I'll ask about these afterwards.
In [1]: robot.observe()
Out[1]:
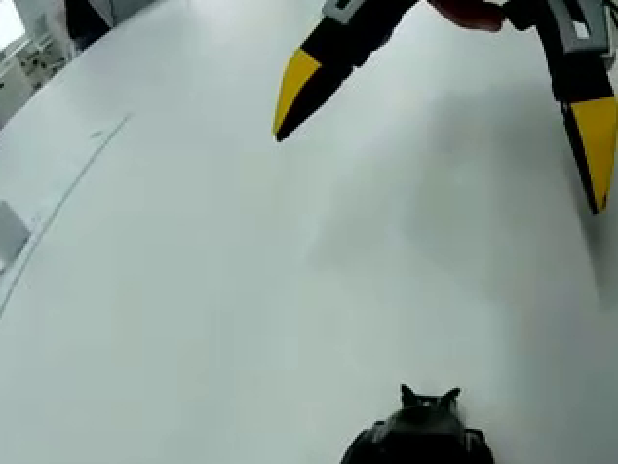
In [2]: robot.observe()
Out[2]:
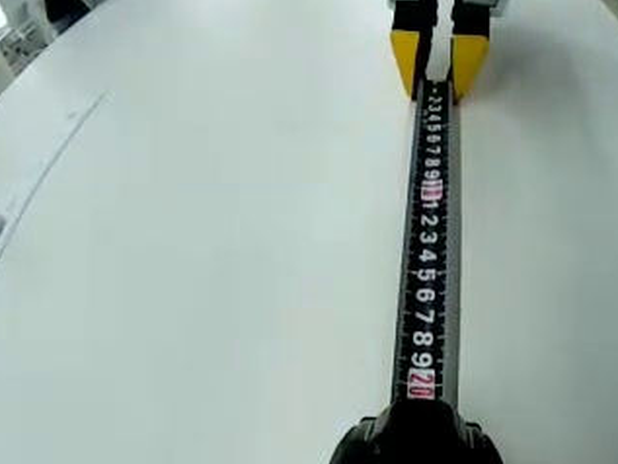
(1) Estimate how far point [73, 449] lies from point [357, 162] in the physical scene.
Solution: 236 mm
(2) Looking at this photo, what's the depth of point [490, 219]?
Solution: 201 mm
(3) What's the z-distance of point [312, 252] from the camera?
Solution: 214 mm
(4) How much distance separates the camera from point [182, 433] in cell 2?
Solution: 172 mm
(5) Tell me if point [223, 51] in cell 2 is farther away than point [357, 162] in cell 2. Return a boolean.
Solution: True
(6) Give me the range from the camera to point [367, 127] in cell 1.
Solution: 322 mm
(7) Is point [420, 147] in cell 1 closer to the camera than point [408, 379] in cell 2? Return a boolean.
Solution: False
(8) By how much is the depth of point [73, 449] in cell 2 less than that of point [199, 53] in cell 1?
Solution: 396 mm
